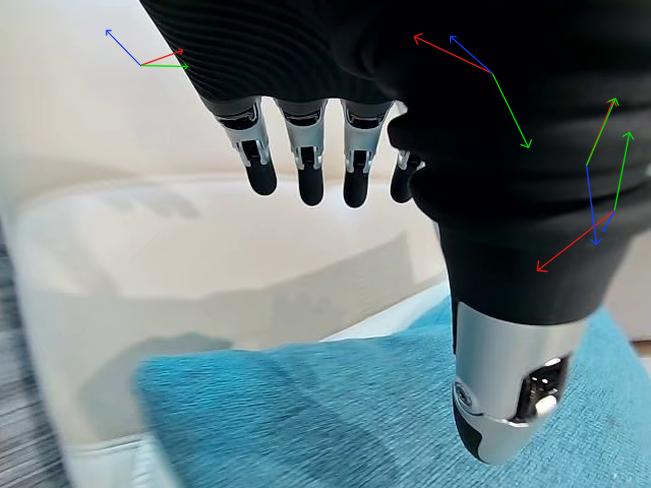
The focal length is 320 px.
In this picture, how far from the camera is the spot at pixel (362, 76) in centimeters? 6.5 centimeters.
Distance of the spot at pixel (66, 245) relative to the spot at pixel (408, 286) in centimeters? 36.3 centimeters.
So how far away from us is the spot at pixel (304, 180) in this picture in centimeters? 18.8 centimeters.
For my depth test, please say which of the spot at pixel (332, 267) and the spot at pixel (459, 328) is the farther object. The spot at pixel (332, 267).
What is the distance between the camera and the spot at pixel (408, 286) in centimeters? 43.7 centimeters.
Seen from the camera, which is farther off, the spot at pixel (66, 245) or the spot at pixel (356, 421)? The spot at pixel (66, 245).
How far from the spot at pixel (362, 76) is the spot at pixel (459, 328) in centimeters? 6.0 centimeters.
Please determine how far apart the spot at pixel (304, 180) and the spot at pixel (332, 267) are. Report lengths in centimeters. 17.0 centimeters.
